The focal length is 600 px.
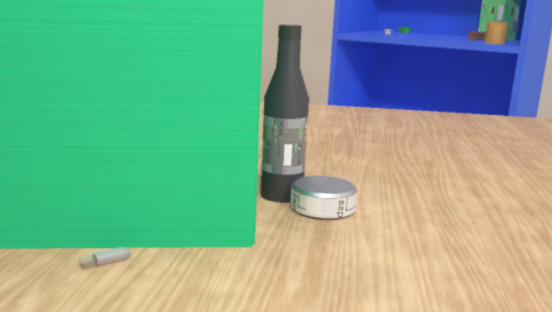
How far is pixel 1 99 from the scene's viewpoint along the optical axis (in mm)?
588

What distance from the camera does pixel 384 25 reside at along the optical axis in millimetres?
1986

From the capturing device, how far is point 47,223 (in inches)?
24.69

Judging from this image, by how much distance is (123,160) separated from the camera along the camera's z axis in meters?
0.620

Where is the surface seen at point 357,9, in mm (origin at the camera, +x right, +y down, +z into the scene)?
(245, -442, 1856)

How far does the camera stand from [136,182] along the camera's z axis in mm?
628

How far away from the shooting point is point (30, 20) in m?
0.573

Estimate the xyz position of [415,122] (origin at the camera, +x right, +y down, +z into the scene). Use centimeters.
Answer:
(31.1, -7.4, 137.3)

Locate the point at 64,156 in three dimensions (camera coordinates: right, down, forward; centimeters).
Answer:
(-21.8, 0.0, 61.1)

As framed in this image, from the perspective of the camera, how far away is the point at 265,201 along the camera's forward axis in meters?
0.814

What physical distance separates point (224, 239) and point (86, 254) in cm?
14.9

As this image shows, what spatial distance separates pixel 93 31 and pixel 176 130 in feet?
0.413

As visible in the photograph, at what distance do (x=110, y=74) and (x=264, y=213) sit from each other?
276 millimetres

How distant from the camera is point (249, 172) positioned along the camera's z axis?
2.104 ft

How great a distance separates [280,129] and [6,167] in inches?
13.30

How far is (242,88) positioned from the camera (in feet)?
2.024
